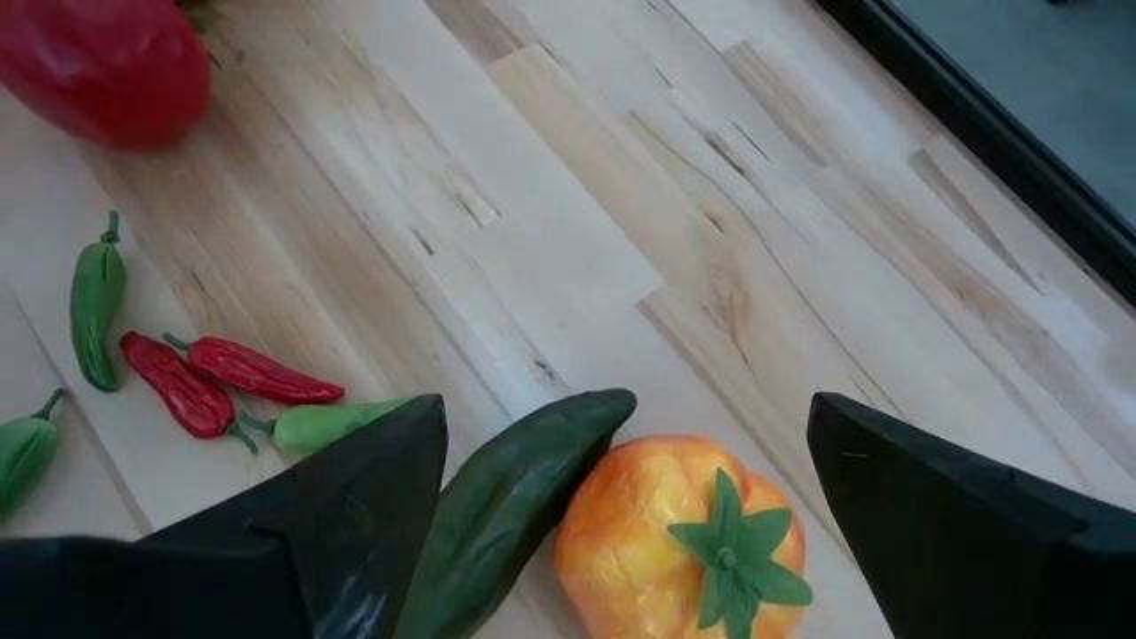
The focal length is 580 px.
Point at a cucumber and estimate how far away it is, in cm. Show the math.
Position in the image: (512, 497)
Endpoints: (455, 475), (544, 536)
Span in the image = sqrt((544 - 455)^2 + (536 - 475)^2) = 108 px
True span ≈ 3.8 cm
Depth = focal length * true span / span in the image = 580 * 3.8 / 108 = 20.4 cm
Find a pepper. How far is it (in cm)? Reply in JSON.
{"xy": [686, 536], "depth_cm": 16.6}
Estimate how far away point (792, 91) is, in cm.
34.0
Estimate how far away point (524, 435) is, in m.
0.209
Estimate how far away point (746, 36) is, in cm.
35.1
